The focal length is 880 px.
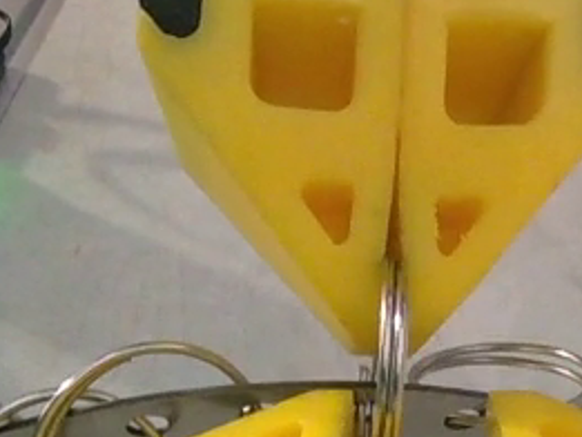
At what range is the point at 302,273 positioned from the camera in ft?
0.282

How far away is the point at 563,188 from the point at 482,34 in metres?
0.427

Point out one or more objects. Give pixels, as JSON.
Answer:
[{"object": "keyring", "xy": [386, 400]}]

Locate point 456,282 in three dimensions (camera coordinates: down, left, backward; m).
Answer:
(0.006, -0.016, -0.086)

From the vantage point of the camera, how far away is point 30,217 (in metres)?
0.405

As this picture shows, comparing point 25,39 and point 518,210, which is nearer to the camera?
point 518,210

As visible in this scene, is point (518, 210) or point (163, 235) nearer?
point (518, 210)

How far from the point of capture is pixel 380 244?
0.085m

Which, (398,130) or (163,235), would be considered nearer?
(398,130)

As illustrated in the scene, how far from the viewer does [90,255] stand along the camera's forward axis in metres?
0.395

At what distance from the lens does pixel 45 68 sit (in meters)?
0.486

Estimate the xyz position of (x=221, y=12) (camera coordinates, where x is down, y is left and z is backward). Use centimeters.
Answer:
(-1.9, 0.6, -8.3)

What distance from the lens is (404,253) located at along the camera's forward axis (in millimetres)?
85

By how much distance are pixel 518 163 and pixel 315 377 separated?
0.956ft

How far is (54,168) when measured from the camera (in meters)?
0.430

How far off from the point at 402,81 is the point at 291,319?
308 mm

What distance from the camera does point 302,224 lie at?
85 millimetres
